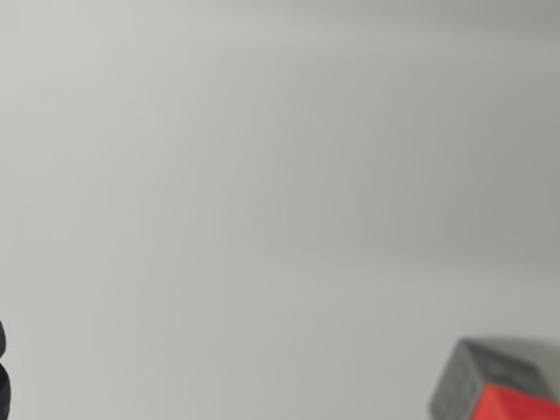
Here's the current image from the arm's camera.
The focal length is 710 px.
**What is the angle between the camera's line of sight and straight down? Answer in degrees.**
19

